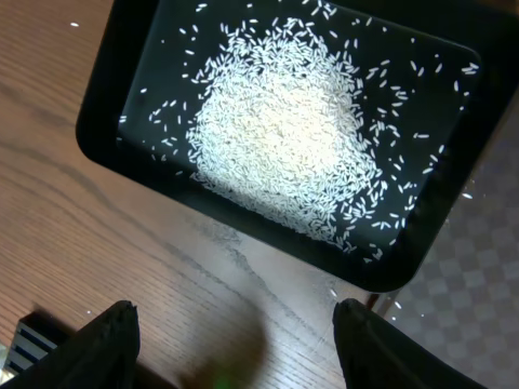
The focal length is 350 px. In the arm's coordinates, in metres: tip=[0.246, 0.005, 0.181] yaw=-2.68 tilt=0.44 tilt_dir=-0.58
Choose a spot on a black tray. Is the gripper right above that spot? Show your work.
Black tray: pixel (464, 32)
Going straight down, the gripper lands at: (287, 218)
Gap right in the image ~ 0.115 m
Gap up in the image ~ 0.130 m
Image right, in the arm's axes = (cos(yaw), sin(yaw)) = (cos(-2.68), sin(-2.68)) = (-0.895, -0.445)
Image up, in the arm's axes = (-sin(yaw), cos(yaw)) = (0.445, -0.895)
Move = gap right * image right + gap up * image up = 0.115 * (-0.895, -0.445) + 0.130 * (0.445, -0.895) = (-0.045, -0.168) m
Target = tip + move = (0.246, 0.005) + (-0.045, -0.168) = (0.201, -0.163) m
Distance to move = sqrt((-0.045)**2 + (-0.168)**2) = 0.174 m
Lined up (within 0.02 m)? 0.174 >= 0.02, so no
